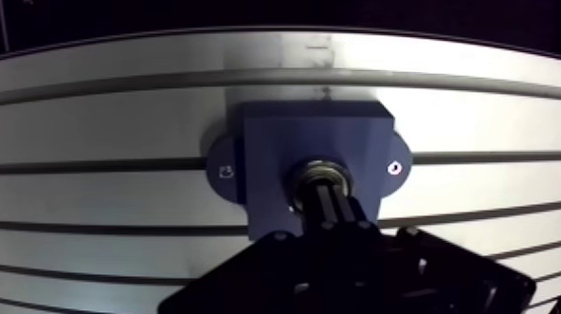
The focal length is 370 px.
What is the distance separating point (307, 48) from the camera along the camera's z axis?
18.0cm

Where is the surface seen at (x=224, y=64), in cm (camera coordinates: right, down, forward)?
(-2.9, -4.8, 18.0)

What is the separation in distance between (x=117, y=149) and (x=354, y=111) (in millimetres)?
135

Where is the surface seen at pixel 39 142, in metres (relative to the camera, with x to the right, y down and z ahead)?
(-0.150, -0.010, 0.191)

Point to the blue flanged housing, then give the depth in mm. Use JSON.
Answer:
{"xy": [272, 144], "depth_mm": 177}

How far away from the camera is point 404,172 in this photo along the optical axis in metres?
0.206

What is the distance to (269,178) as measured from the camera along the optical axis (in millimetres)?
184

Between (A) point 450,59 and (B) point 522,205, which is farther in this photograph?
(B) point 522,205

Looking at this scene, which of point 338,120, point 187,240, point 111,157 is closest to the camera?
point 338,120

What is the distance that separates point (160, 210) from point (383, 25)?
0.172m

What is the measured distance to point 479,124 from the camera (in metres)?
0.208

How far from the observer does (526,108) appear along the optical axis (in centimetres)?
20.4

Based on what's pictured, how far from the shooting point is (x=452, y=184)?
8.95 inches

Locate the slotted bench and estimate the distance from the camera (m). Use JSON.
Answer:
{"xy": [102, 125], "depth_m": 0.190}

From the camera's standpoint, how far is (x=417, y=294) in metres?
0.089

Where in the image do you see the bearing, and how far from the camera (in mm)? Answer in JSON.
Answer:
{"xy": [319, 173], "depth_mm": 178}

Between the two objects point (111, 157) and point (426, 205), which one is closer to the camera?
point (111, 157)

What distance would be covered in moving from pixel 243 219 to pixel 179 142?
65 mm

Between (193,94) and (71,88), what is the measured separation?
75 millimetres

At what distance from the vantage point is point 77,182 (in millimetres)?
206
